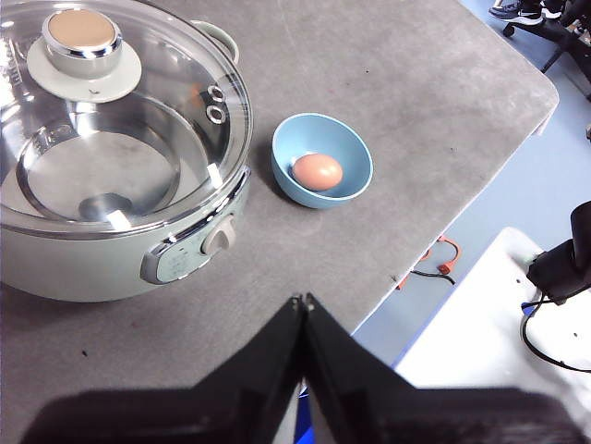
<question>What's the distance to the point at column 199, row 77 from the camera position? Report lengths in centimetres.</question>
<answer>38.6 centimetres</answer>
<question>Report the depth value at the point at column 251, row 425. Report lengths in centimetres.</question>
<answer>6.3 centimetres</answer>
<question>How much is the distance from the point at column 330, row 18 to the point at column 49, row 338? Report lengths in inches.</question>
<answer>23.6 inches</answer>
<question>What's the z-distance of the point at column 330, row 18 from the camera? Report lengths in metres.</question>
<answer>0.684 metres</answer>
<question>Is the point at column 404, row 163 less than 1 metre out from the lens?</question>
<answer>Yes</answer>
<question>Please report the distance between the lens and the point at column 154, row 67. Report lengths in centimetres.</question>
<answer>38.7 centimetres</answer>
